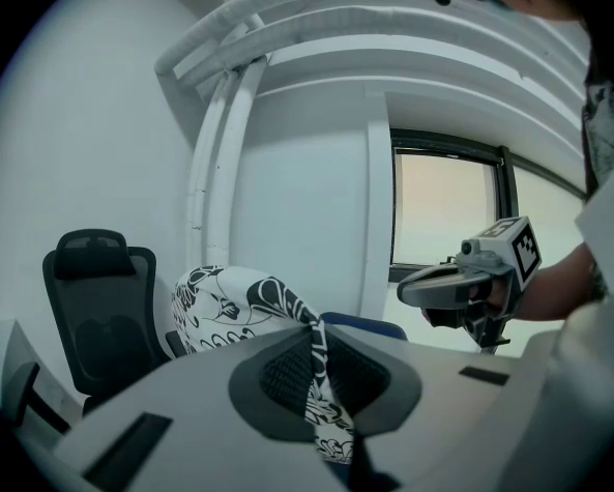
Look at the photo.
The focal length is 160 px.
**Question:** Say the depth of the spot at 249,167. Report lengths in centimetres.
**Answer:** Approx. 76 centimetres

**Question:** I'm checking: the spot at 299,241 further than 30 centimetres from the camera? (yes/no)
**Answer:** Yes

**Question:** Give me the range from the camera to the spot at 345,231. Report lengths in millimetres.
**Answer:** Approx. 622 millimetres

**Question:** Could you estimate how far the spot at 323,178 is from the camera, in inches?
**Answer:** Approx. 25 inches

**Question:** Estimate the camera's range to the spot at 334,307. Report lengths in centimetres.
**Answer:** Approx. 65 centimetres

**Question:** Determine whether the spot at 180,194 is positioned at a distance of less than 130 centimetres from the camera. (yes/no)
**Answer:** Yes

